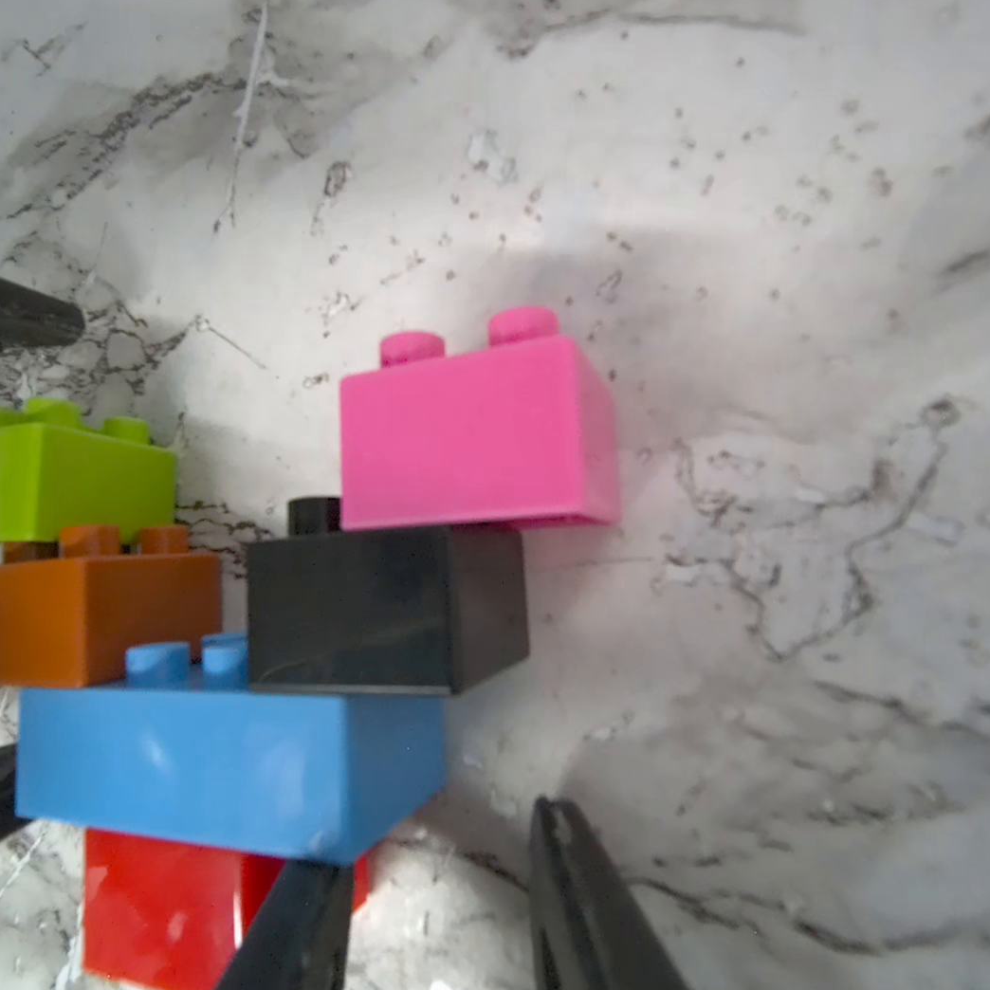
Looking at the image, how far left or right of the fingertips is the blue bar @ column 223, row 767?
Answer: About 0.027 meters to the left.
